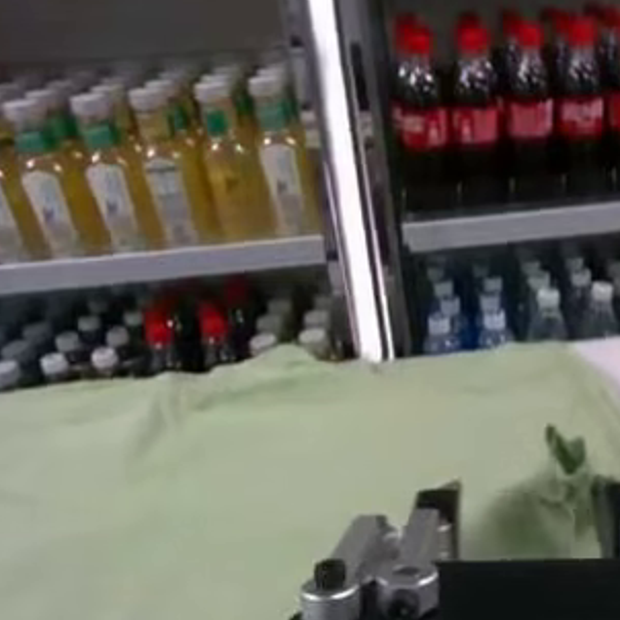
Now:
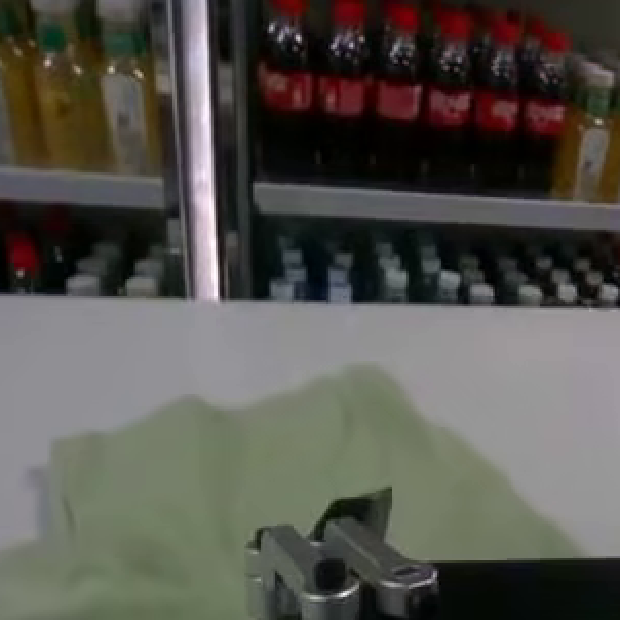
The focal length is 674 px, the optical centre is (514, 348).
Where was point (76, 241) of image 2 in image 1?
[254, 301]
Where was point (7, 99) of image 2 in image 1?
[185, 186]
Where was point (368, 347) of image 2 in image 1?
[550, 397]
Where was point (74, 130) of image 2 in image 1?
[242, 202]
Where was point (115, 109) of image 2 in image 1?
[274, 177]
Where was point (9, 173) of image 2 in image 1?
[193, 252]
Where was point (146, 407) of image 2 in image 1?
[346, 490]
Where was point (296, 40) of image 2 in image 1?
[427, 79]
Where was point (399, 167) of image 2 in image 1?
[538, 185]
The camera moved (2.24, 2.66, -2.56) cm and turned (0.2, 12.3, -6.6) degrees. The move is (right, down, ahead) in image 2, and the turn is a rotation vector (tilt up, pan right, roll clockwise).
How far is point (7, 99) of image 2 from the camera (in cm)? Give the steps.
In image 1: (185, 186)
Lens distortion: too large to triangulate
Depth by eye ≈ 78.8 cm
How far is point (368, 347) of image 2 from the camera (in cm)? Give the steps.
In image 1: (550, 397)
Lens distortion: small
With the camera's turn undone = (550, 397) rotated by (-0.2, -12.3, 6.6) degrees = (398, 395)
Shift in y = 395 - 347 = 48 px
Pixels from centre = 395 - 348 = 47 px
Depth = (focal length · move down - pixels from centre · move ahead) / shift = (674 · 2.66 - 47 · (-2.56)) / 48 = (1792.84 - (-120.32)) / 48 = 1913.16 / 48 = 39.9 cm
